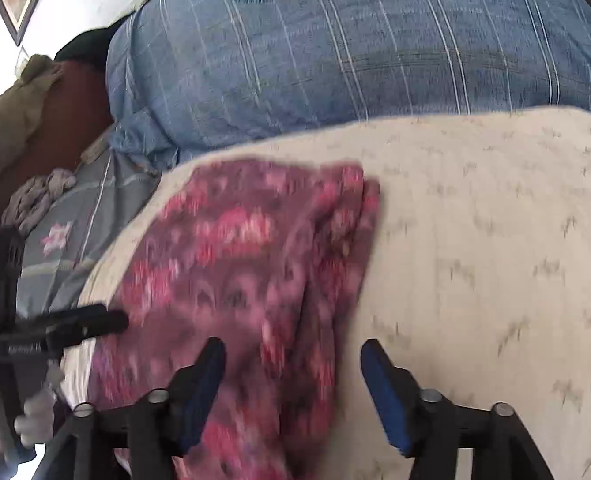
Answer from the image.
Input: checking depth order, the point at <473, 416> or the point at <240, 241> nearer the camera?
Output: point at <473, 416>
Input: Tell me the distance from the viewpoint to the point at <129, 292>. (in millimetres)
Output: 205
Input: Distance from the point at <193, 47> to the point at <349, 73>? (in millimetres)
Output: 297
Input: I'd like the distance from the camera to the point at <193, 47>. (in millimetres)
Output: 389
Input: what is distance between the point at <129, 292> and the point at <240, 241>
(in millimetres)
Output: 120
